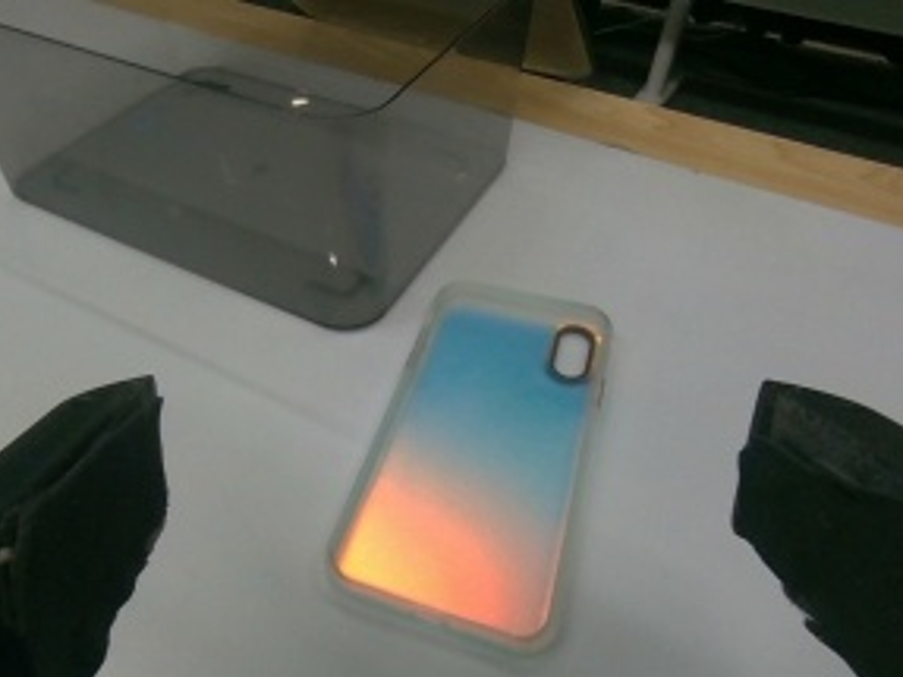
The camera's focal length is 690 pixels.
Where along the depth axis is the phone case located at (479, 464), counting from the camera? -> approx. 0.248 m
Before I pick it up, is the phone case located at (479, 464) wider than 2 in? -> yep
